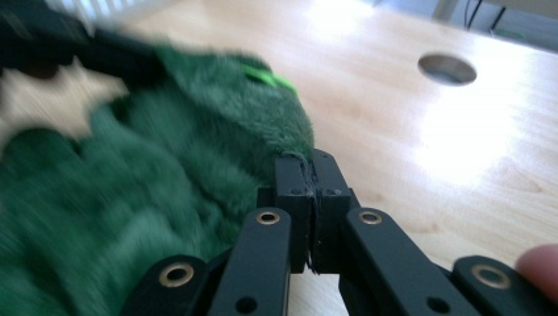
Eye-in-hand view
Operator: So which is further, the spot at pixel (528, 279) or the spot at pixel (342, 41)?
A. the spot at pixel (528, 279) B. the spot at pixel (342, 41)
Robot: B.
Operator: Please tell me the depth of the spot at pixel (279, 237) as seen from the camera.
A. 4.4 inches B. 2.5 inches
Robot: B.
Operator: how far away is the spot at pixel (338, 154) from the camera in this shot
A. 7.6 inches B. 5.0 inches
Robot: A.
